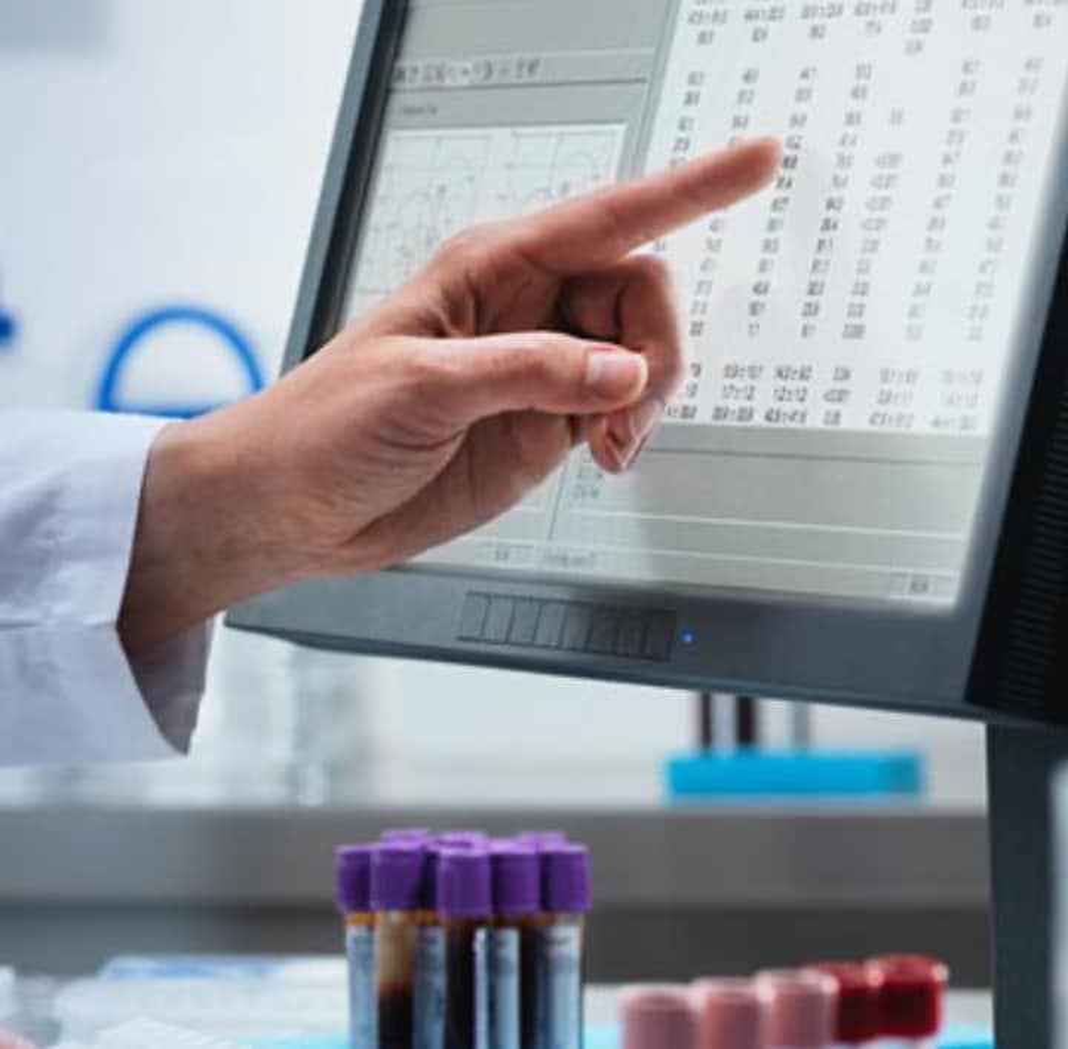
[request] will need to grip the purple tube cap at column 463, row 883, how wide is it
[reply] 0.7 inches.
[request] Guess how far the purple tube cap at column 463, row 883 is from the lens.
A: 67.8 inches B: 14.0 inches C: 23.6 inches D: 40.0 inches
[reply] D
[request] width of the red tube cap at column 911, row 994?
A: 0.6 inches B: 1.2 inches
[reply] A
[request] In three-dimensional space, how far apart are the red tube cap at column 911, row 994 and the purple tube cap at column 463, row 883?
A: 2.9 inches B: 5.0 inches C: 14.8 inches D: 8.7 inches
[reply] B
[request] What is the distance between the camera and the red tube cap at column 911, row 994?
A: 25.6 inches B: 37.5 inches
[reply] B
